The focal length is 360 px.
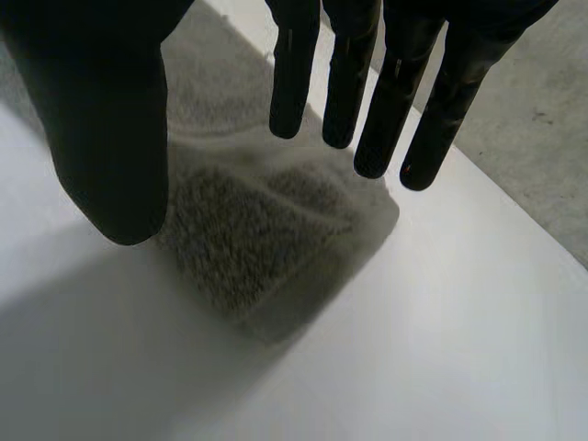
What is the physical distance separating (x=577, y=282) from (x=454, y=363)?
1.096 feet

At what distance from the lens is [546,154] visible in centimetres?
52.9

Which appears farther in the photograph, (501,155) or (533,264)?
(501,155)

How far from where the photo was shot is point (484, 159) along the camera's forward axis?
57.1cm

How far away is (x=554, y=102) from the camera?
504 millimetres

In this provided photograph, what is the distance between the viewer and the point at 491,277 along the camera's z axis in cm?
33.1

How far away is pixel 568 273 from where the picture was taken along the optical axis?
45.9 cm

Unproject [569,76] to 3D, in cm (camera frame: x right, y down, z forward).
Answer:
(37.8, -19.2, 48.7)

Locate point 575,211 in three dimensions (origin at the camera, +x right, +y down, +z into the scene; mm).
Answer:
(424, -9, 533)

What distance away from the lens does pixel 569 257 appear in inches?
20.24

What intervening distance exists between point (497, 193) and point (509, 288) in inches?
9.77

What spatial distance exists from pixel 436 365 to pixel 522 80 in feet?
1.544

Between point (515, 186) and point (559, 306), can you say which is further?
point (515, 186)

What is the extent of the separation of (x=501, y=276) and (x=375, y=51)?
16.61 inches

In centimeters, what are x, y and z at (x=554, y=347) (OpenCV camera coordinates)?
(23.0, 11.4, 31.3)

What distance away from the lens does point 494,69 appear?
0.526 meters

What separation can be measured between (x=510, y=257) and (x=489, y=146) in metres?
0.250

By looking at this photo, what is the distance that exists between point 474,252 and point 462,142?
0.299 m

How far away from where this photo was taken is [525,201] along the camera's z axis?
56.1cm

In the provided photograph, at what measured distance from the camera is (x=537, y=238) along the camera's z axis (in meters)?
0.487
